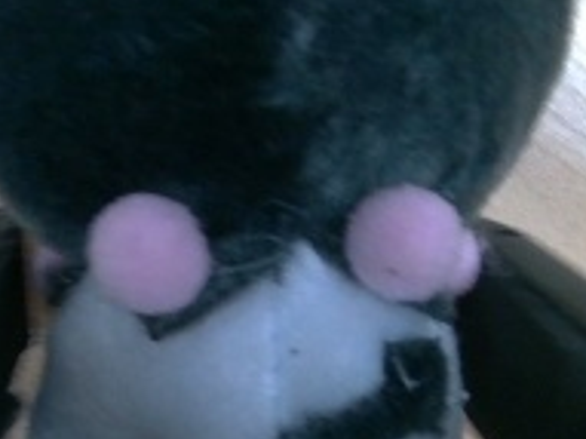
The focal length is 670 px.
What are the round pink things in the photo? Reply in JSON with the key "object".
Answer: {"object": "pom-poms"}
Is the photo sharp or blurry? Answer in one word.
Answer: blurry
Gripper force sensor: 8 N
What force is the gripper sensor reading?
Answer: 8 N
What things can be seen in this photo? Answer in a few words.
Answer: a plush toy, dark gripper fingers, a pale surface
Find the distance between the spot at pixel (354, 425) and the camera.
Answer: 6.5 cm or so.
